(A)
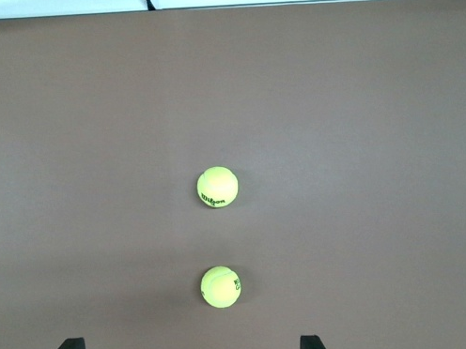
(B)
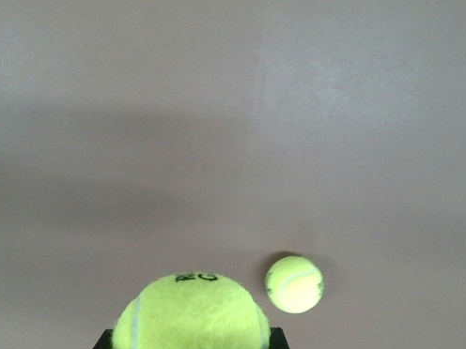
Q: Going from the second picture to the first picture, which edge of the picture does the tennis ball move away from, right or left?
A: Right
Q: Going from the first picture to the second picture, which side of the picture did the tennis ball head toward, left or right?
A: Right
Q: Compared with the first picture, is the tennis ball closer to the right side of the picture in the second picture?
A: Yes
